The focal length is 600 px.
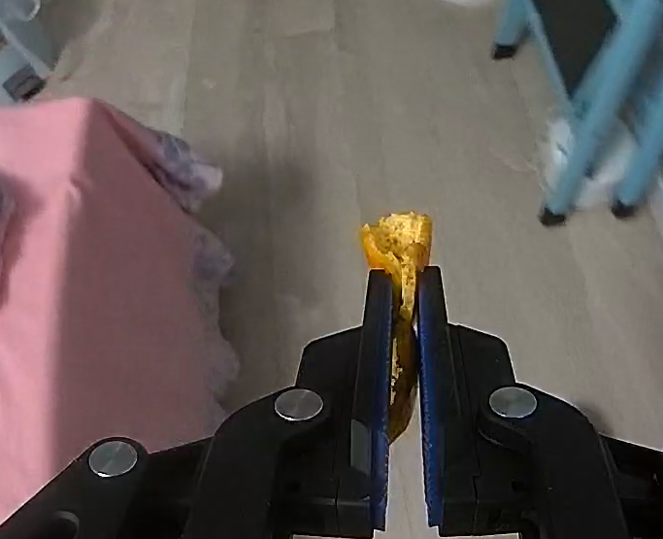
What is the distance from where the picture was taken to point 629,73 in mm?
644

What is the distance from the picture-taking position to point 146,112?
122.0 cm

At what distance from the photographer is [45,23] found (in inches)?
57.02

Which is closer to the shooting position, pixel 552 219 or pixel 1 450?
pixel 1 450

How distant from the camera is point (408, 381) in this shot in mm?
115

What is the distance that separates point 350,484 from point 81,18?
165.6cm

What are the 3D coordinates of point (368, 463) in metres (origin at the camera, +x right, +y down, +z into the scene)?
(0.004, 0.027, 0.079)

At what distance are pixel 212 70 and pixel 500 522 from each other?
127.0cm

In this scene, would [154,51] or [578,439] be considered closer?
[578,439]

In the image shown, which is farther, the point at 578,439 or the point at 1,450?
the point at 1,450

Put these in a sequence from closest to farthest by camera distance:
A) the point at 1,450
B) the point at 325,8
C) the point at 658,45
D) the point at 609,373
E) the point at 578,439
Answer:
1. the point at 578,439
2. the point at 1,450
3. the point at 658,45
4. the point at 609,373
5. the point at 325,8

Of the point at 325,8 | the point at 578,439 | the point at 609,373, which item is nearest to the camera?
the point at 578,439

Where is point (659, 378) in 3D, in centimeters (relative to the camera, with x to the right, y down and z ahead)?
(49.5, 19.2, 81.6)

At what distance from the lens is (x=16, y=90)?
51.07 inches

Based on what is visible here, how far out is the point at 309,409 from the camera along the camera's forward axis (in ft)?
0.279

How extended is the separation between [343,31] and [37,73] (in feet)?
2.523

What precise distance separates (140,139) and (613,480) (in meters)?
0.701

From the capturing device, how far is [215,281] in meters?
0.909

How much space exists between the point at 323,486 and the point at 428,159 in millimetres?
1004

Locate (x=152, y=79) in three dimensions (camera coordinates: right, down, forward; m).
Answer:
(-0.414, -0.412, 1.260)

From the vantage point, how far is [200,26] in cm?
129.1

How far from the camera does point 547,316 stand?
0.892m

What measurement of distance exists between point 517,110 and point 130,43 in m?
0.934
